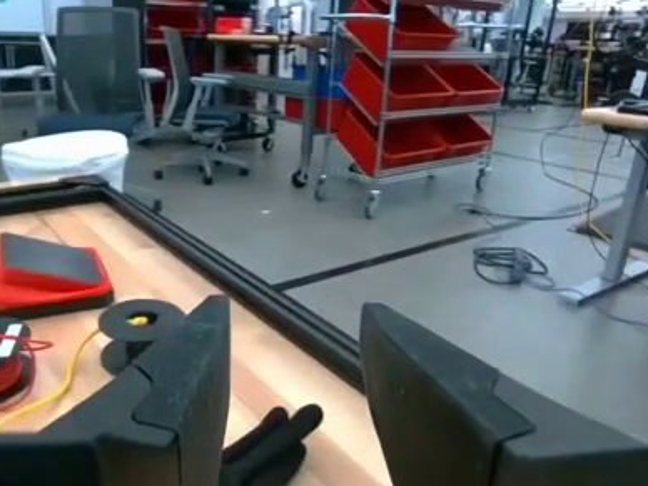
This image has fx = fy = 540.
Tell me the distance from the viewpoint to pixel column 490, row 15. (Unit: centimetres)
391.0 centimetres
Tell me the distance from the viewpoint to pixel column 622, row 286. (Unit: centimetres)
255.8 centimetres
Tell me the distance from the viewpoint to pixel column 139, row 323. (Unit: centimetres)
41.1 centimetres
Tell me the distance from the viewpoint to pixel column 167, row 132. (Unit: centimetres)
344.7 centimetres
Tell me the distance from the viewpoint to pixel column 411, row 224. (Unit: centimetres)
311.9 centimetres
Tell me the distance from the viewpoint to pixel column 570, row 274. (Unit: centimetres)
262.7 centimetres
